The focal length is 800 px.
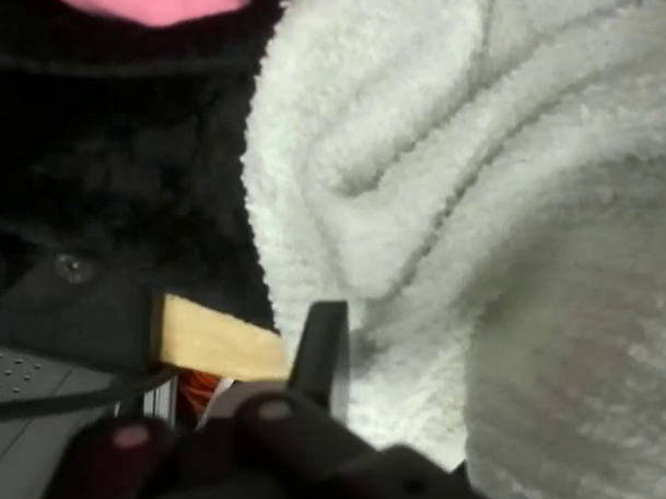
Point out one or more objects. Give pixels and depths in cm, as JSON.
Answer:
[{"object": "greyish-white rag", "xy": [587, 74], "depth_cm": 13.2}]

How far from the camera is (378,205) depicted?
147 mm

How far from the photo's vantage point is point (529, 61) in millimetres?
138

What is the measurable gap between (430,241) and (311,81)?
0.123ft

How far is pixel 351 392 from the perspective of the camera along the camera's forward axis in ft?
0.54

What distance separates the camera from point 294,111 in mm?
153

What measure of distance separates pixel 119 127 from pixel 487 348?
0.09 metres

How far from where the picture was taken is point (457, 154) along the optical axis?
0.14 metres

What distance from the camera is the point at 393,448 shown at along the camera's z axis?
0.327 feet

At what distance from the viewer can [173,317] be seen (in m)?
0.21

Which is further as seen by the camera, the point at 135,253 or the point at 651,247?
the point at 135,253

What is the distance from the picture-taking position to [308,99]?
0.498 feet

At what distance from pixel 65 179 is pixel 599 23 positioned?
0.364ft

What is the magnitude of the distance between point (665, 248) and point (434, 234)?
42 mm

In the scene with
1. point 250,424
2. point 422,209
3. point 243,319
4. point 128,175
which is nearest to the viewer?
point 250,424

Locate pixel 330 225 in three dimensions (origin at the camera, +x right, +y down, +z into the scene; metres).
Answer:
(0.000, -0.005, 0.152)

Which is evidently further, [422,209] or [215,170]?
[215,170]

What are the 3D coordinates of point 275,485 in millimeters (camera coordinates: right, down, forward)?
(-7, 31, 108)
